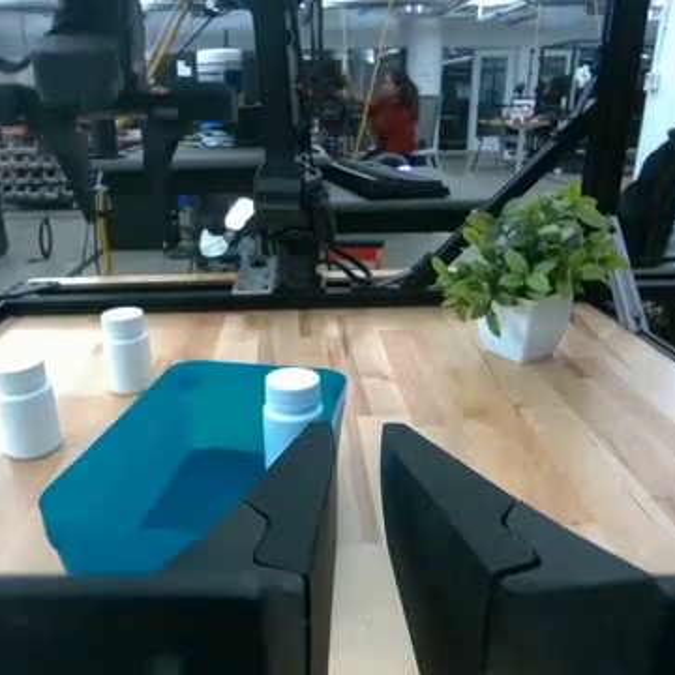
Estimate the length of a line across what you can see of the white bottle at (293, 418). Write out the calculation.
Real size ≈ 3.5 cm
Edge pixels: (263, 418), (317, 418)
Size in pixels = 317 − 263 = 54 px
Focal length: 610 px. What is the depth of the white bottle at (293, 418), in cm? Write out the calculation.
Depth = focal length × real size ÷ size in pixels = 610 × 3.5 ÷ 54 = 39.5 cm
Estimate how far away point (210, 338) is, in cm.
68.2
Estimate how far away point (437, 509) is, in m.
0.07
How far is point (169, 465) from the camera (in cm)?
43.0
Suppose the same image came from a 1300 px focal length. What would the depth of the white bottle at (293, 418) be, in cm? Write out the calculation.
Depth = focal length × real size ÷ size in pixels = 1300 × 3.5 ÷ 54 = 84.3 cm
